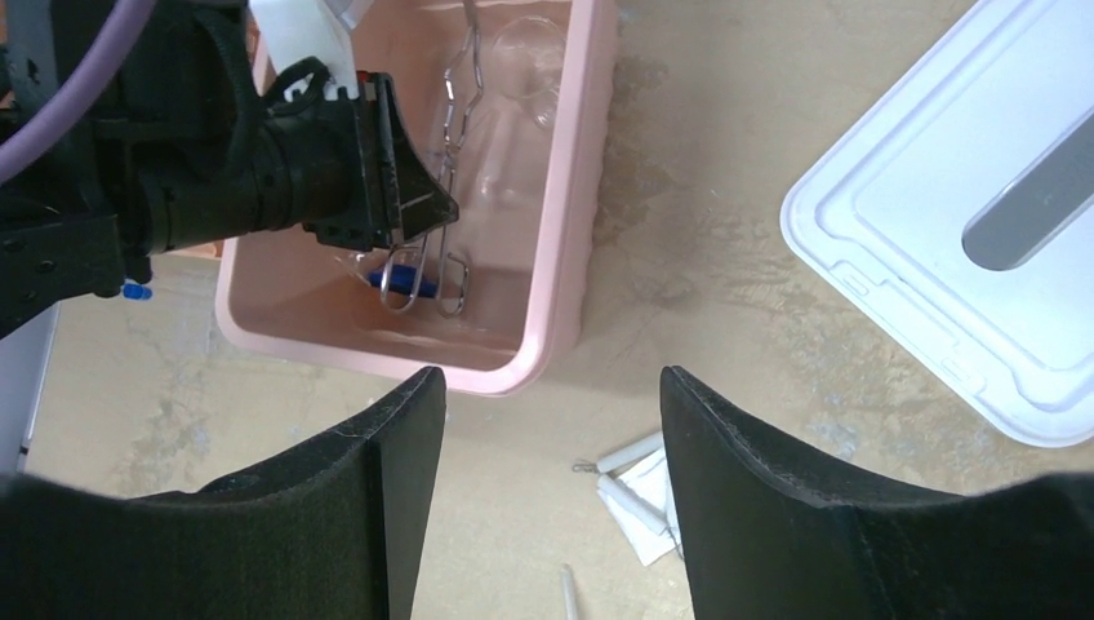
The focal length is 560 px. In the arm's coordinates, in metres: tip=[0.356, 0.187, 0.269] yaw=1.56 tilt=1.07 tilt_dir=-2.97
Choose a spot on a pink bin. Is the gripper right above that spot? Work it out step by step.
Pink bin: at (302, 313)
Going straight down, the gripper lands at: (671, 389)
Error right in the picture ≈ -0.233 m
Error up in the picture ≈ 0.051 m
Picture right, in the arm's axes = (cos(yaw), sin(yaw)) = (cos(1.56), sin(1.56)) = (0.011, 1.000)
Picture up, in the arm's axes = (-sin(yaw), cos(yaw)) = (-1.000, 0.011)
Move = error right · picture right + error up · picture up = -0.233 · (0.011, 1.000) + 0.051 · (-1.000, 0.011) = (-0.054, -0.232) m
Target = tip + move = (0.356, 0.187) + (-0.054, -0.232) = (0.302, -0.045) m
Length of the move = √((-0.054)² + (-0.232)²) = 0.238 m
Lined up (within 0.02 m)? 0.238 ≥ 0.02, so no
